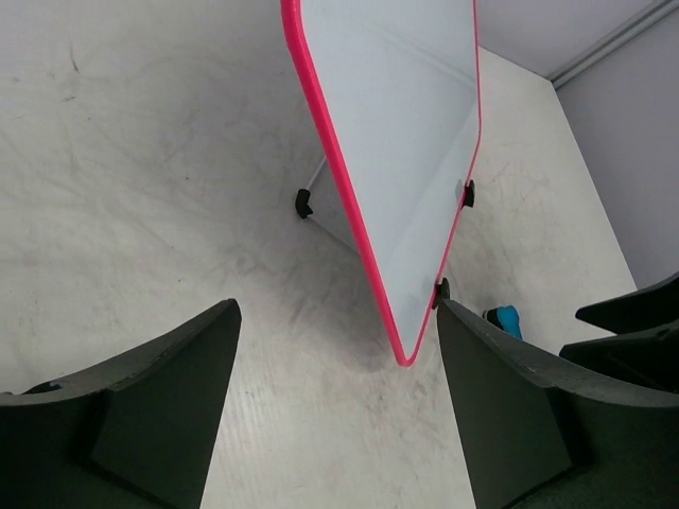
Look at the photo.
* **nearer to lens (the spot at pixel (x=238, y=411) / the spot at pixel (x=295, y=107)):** The spot at pixel (x=238, y=411)
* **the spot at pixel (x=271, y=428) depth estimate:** 276 mm
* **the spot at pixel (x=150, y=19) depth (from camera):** 337 mm
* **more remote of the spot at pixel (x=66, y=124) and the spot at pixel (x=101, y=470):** The spot at pixel (x=66, y=124)
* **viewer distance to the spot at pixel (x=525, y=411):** 80 mm
